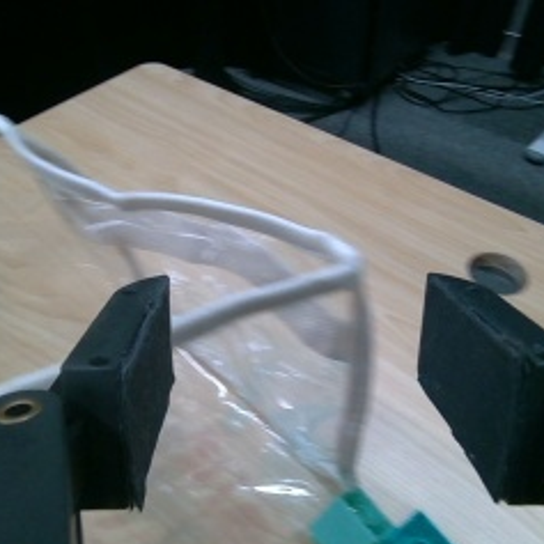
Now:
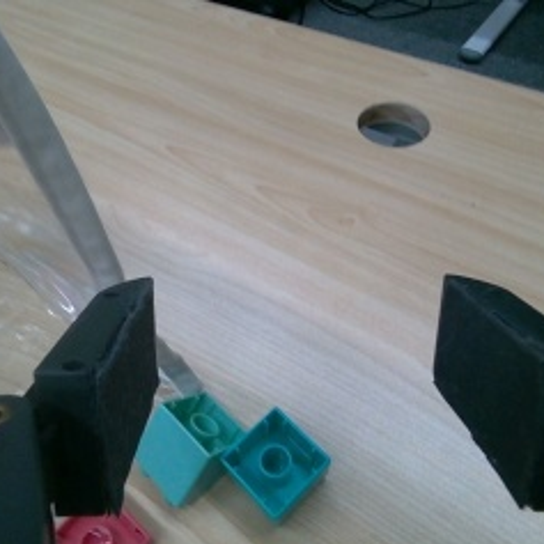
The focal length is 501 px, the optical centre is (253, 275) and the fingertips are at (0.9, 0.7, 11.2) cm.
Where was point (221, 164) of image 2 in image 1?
[363, 295]
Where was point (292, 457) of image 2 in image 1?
out of view
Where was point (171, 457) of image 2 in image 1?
[347, 541]
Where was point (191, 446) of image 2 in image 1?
[364, 534]
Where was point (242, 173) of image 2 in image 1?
[375, 302]
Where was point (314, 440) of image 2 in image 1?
[448, 539]
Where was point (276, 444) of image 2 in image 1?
[421, 538]
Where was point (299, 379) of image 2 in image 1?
[427, 485]
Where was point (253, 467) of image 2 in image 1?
out of view
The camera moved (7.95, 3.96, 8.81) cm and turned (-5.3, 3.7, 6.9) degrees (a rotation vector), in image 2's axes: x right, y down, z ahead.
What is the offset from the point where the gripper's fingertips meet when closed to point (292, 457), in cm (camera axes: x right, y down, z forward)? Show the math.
Same point in image 1: out of view, so can't triangulate
Depth by eye ~ 20.1 cm
Right of the camera = (x - centre x) * depth / focal length = (292 - 253) * 20.1 / 501 = 1.6 cm
Down from the camera = (y - centre y) * depth / focal length = (457 - 275) * 20.1 / 501 = 7.3 cm
From the fingertips = (right, down, depth) - fingertips = (1.6, 7.3, 20.1) - (0.9, 0.7, 11.2) = (0.7, 6.6, 8.9) cm
Would the fingertips close on that exact spot? no
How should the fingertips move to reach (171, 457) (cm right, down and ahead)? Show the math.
Same point in image 1: (347, 541)
Lens distortion: small
Corrected for the turn = (347, 541) rotated by (5.3, -3.7, -6.9) degrees = (338, 471)
Parallax in x = 338 - 171 = 167 px
Pixels from centre = 338 - 253 = 85 px
Depth = (focal length * move right - pixels from centre * move ahead) / parallax = (501 * 7.95 - 85 * 8.81) / 167 = (3982.95 - 748.85) / 167 = 3234.1 / 167 = 19.4 cm
Right of the camera = (x - centre x) * depth / focal length = (171 - 253) * 19.4 / 501 = -3.2 cm
Down from the camera = (y - centre y) * depth / focal length = (457 - 275) * 19.4 / 501 = 7.0 cm
From the fingertips = (right, down, depth) - fingertips = (-3.2, 7.0, 19.4) - (0.9, 0.7, 11.2) = (-4.1, 6.3, 8.2) cm
Would the fingertips close on that exact spot? no
